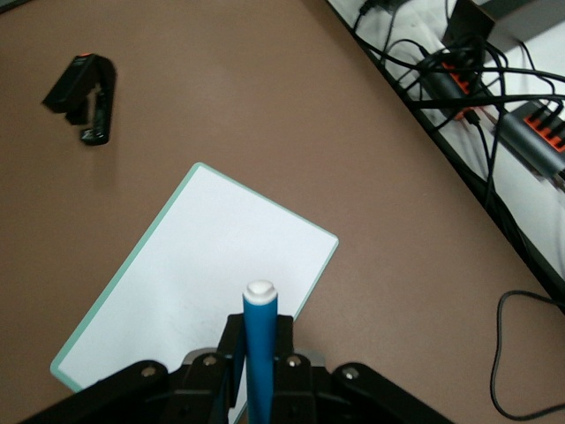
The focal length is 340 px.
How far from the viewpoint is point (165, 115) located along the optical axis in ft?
1.632

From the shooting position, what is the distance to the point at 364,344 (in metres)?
0.381

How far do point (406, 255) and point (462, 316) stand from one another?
0.089 m

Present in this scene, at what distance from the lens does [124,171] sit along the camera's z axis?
0.473m

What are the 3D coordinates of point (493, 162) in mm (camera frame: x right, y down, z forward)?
(257, -63, 417)

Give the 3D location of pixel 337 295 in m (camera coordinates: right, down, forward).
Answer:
(0.062, 0.096, 0.400)

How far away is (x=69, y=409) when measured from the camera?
9.4 cm

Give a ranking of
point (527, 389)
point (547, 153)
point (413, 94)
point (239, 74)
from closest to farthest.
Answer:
point (527, 389), point (547, 153), point (413, 94), point (239, 74)

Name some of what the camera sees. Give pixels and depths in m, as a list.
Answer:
- blue marker (260, 349): 0.154 m

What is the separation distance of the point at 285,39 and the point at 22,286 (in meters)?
0.503

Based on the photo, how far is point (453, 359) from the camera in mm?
369

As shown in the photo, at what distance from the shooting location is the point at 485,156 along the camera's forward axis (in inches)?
17.59

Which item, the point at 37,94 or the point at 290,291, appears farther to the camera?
the point at 37,94

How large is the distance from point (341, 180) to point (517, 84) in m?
0.283

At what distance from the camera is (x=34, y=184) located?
478 mm

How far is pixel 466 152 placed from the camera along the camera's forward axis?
45.2 cm

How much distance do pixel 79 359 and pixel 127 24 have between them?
511 mm

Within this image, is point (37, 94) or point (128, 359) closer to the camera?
point (128, 359)
